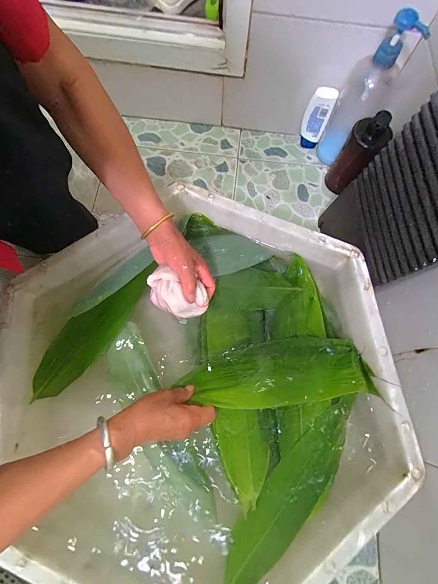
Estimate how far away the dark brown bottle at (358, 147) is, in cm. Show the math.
Endpoints: (391, 113), (325, 185)
True size ≈ 19.3 cm
Apparent size = √((391 - 325)² + (185 - 113)²) = 98 px
Focal length ≈ 260 px
Distance = focal length · true size / apparent size = 260 · 19.3 / 98 = 51.2 cm
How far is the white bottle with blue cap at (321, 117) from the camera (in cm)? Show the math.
Endpoints: (328, 87), (303, 147)
True size ≈ 14.1 cm
Apparent size = √((328 - 303)² + (147 - 87)²) = 65 px
Distance = focal length · true size / apparent size = 260 · 14.1 / 65 = 56.4 cm
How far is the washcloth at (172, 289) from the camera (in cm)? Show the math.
Endpoints: (146, 280), (207, 308)
True size ≈ 10.1 cm
Apparent size = √((207 - 146)² + (308 - 280)²) = 67 px
Distance = focal length · true size / apparent size = 260 · 10.1 / 67 = 39.2 cm
